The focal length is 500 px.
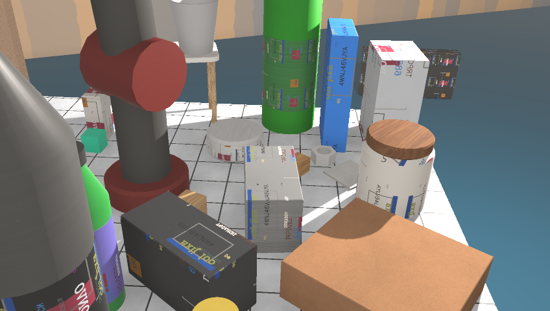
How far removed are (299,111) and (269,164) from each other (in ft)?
0.739

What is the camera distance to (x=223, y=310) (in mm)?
310

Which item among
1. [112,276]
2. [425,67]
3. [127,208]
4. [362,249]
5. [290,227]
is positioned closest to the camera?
[112,276]

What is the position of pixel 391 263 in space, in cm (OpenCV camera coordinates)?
(11.2, 10.4, 47.7)

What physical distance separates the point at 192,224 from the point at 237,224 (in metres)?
0.130

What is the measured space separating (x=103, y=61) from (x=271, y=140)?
0.319 m

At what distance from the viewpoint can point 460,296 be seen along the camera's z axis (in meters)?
0.442

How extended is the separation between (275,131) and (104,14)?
1.205 ft

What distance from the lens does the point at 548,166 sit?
81.59 inches

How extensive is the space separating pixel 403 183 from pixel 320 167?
0.536 ft

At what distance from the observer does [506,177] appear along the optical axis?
1992 millimetres

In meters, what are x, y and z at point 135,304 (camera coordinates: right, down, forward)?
(-0.137, 0.146, 0.486)

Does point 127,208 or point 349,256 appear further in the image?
point 127,208

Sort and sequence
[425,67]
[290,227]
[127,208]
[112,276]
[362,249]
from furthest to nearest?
[425,67] → [127,208] → [290,227] → [362,249] → [112,276]

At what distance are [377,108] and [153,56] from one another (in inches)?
13.65

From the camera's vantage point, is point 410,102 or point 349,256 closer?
point 349,256

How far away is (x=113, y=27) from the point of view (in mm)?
507

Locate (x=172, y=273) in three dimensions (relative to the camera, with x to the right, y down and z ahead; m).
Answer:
(-0.094, 0.109, 0.455)

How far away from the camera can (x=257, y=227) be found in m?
0.536

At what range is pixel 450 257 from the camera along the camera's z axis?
486 mm

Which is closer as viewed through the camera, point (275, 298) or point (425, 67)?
point (275, 298)

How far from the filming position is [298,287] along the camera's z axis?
47.4cm

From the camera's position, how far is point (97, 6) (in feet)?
1.639
